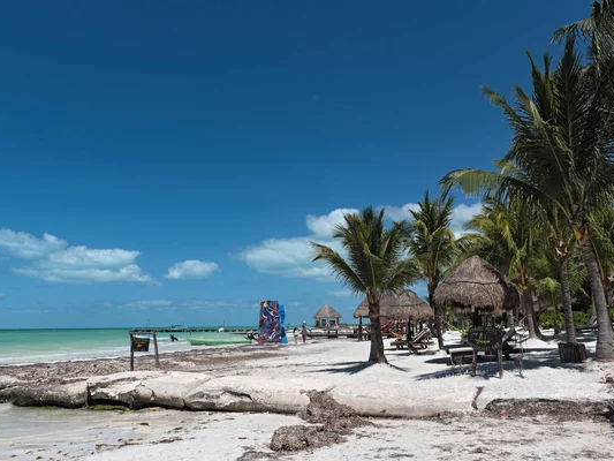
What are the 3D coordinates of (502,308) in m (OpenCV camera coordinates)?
(5.51, 2.19, 14.01)

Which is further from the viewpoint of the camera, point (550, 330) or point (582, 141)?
point (550, 330)

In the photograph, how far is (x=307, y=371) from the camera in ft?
48.6

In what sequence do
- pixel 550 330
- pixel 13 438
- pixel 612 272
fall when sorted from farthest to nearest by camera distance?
1. pixel 550 330
2. pixel 612 272
3. pixel 13 438

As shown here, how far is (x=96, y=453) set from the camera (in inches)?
256

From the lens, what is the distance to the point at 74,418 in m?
9.50

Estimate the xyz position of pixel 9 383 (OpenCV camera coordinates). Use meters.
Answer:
(-7.39, 3.80, 12.27)

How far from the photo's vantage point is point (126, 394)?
33.5ft

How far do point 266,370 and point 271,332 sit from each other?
2095cm

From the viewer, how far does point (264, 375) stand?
14.6 metres

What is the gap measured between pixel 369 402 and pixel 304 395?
1230mm

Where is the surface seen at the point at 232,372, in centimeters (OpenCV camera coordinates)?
(-246, 467, 1627)

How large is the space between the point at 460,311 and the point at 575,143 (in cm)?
725

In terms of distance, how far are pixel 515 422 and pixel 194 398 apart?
5745 millimetres

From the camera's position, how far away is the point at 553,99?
35.9 ft

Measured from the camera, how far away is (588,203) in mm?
11097

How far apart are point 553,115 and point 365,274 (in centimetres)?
571

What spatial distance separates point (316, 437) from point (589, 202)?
8.42m

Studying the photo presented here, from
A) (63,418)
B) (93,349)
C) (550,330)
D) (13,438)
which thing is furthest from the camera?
(93,349)

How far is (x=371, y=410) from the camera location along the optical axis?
312 inches

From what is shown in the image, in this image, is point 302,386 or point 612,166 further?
point 612,166

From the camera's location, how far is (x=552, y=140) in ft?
34.4

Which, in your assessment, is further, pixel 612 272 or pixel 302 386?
pixel 612 272
